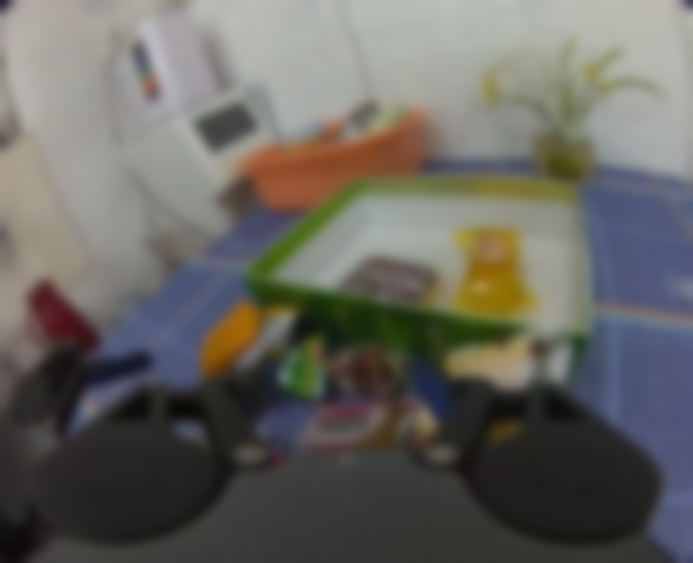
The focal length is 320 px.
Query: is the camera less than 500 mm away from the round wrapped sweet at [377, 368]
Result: Yes
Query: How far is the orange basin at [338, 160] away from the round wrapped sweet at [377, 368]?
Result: 317 mm
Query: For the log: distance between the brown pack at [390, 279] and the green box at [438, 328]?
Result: 100 mm
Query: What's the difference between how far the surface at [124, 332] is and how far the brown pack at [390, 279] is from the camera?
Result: 134 mm
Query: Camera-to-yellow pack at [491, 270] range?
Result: 243 mm
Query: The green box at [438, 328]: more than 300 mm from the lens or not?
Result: No
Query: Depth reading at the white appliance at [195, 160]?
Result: 629 mm
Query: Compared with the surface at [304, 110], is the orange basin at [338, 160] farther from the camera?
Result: No
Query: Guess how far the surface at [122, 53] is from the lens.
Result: 526 mm
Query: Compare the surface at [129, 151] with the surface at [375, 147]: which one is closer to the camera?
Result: The surface at [375, 147]
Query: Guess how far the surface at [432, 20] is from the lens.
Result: 427 mm
